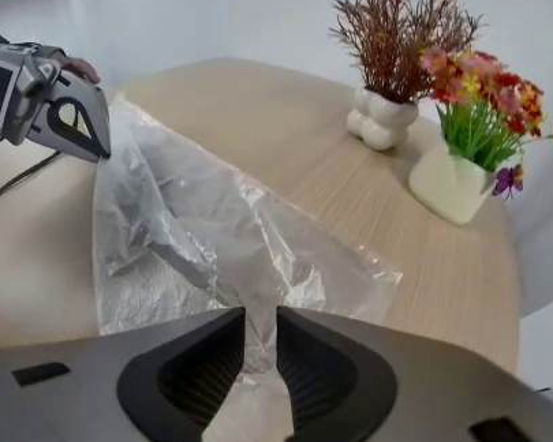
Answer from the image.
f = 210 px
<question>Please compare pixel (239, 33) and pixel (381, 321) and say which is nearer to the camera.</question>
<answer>The nearer to the camera, of pixel (239, 33) and pixel (381, 321), is pixel (381, 321).</answer>
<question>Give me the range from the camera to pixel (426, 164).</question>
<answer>The z-distance from the camera to pixel (426, 164) is 22.5 cm.</answer>
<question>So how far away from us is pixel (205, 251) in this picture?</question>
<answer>Seen from the camera, pixel (205, 251) lies at a depth of 17.5 cm.</answer>
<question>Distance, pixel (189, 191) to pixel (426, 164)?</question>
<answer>The direct distance between pixel (189, 191) and pixel (426, 164) works out to 29.1 cm.</answer>
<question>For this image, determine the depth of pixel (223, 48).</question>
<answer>From the lens, pixel (223, 48) is about 72.1 cm away.</answer>
